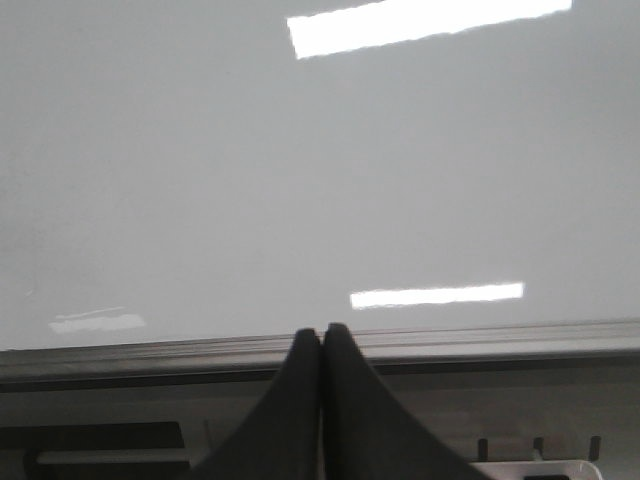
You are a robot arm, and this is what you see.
| tool tip to the bare board located at (300, 180) | 22.6 centimeters. |
